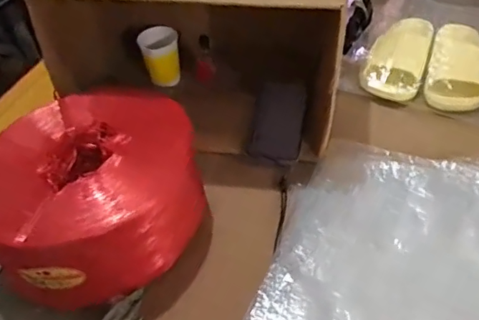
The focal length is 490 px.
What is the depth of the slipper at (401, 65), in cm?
84.1
